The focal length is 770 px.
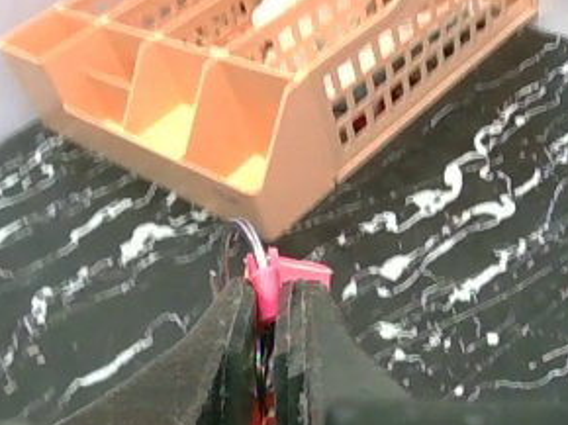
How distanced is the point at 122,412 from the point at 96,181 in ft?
1.841

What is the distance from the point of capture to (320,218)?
1.674 feet

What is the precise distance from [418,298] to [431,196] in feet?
0.289

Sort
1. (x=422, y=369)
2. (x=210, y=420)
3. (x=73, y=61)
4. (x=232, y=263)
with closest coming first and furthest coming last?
(x=210, y=420), (x=422, y=369), (x=232, y=263), (x=73, y=61)

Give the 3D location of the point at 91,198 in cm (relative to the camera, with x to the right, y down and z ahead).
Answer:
(-15.0, -1.1, 60.6)

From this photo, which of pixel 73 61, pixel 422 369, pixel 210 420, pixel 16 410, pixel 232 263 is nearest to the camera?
pixel 210 420

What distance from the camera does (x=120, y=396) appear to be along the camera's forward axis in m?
0.088

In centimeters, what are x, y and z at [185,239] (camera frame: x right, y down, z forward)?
(-6.8, 1.9, 53.3)

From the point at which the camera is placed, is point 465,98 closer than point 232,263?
No

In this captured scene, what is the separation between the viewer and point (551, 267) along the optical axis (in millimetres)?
421

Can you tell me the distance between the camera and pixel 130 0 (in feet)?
2.185

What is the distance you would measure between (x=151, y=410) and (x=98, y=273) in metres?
0.464

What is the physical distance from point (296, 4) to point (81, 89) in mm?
198

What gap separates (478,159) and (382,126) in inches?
2.95

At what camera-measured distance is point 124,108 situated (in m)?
0.631

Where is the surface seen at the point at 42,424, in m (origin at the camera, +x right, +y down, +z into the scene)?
(-0.137, 0.120, 0.442)

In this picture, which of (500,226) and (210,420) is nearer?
(210,420)

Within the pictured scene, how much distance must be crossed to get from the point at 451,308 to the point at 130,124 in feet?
0.979

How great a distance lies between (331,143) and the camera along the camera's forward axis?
1.696 ft

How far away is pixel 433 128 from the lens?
550mm

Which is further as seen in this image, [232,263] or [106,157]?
[106,157]

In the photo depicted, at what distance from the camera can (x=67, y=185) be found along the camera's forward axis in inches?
24.90

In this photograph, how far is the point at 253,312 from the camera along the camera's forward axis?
0.439 ft
